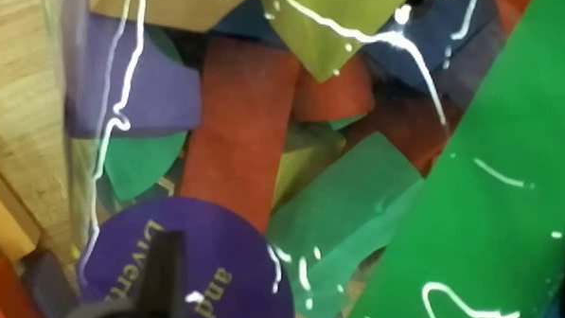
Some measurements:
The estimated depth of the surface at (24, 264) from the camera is 0.363m.
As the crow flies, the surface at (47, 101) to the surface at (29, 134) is 0.020m.
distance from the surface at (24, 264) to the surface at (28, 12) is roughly 0.132m
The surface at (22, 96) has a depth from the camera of 0.338m.
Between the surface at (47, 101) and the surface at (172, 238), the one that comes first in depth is the surface at (172, 238).
